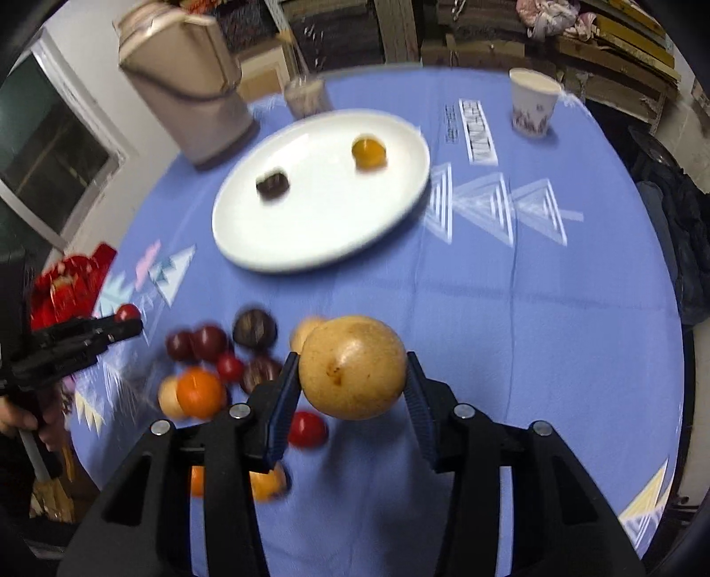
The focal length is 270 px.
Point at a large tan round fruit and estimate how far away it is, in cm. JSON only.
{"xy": [353, 368], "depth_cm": 9.5}
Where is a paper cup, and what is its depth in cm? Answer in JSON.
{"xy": [532, 104], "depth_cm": 22.0}
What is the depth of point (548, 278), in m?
0.19
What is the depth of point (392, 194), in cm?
26.2
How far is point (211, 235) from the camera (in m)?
0.33
